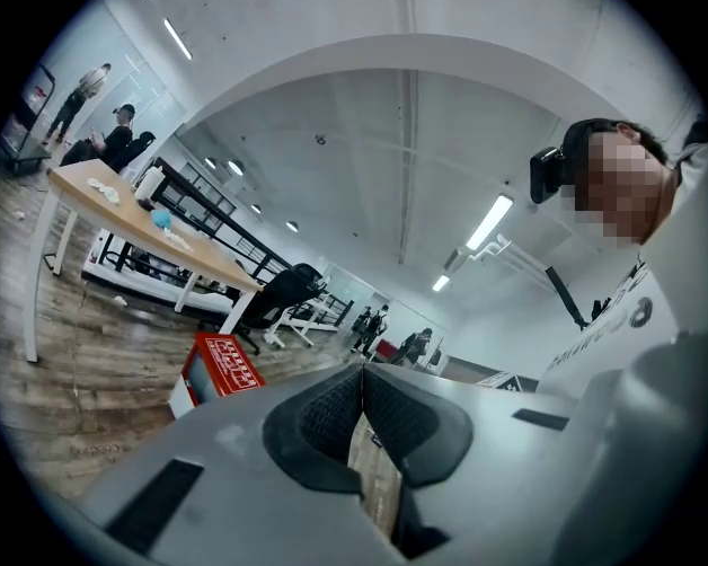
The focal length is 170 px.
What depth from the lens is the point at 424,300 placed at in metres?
5.526

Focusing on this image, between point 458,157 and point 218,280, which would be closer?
point 218,280

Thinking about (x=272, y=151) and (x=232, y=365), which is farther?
(x=272, y=151)

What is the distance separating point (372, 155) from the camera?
2.678m

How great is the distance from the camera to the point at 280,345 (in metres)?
2.122

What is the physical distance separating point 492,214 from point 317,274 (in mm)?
2217

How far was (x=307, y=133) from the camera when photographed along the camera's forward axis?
281.6 centimetres

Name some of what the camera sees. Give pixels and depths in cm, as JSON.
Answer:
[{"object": "box", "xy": [221, 371], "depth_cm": 50.2}]

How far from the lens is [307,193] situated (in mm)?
4971

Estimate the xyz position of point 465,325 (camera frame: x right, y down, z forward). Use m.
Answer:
(3.559, 1.371, 4.825)

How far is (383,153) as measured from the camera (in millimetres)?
2534

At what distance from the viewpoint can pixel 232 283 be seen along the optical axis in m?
0.890

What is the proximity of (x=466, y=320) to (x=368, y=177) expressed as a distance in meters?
5.086

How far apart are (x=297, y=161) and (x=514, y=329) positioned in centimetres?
639.1

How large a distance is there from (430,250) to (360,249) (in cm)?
264.0

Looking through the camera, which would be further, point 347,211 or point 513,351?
point 347,211

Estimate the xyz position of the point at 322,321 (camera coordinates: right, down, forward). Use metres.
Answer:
(-0.972, 1.220, 5.242)

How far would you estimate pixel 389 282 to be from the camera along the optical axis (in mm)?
5876
